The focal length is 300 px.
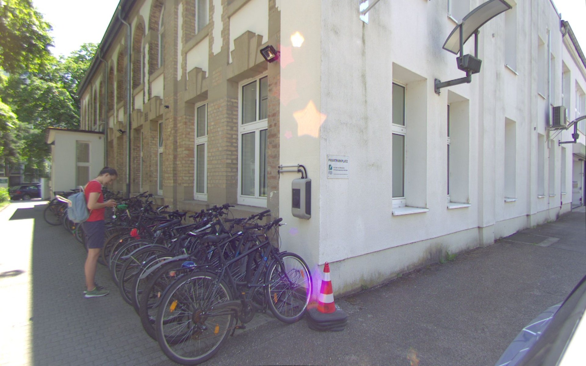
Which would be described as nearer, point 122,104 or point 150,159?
point 150,159

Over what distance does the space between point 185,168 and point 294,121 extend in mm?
4183

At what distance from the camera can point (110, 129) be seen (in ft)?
46.4

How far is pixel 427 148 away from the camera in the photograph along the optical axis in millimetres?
5450

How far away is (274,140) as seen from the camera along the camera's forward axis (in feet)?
14.9

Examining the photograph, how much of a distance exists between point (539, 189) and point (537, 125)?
9.97 ft

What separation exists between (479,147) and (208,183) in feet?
20.4

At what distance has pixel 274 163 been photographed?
4556 millimetres

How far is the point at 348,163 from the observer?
3999mm

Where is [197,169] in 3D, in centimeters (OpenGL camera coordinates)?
(-219, 24, -728)

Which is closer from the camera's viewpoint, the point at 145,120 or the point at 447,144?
the point at 447,144

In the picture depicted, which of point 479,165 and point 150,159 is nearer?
point 479,165

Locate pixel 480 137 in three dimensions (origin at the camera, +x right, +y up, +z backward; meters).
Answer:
(4.46, 0.95, -7.06)

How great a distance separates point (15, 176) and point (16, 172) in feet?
1.96

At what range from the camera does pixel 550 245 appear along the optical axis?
286 inches

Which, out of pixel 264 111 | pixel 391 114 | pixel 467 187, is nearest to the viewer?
pixel 264 111

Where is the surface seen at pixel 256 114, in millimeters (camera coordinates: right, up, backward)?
(-586, 1118, -5430)

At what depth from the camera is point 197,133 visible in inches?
289

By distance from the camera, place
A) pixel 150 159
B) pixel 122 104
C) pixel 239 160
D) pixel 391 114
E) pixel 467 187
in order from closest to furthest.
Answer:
1. pixel 391 114
2. pixel 239 160
3. pixel 467 187
4. pixel 150 159
5. pixel 122 104

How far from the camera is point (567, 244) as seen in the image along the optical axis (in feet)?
24.4

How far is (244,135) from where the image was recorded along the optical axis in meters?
5.92

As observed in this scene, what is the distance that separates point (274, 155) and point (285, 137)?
47 centimetres

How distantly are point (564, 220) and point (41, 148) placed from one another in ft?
119
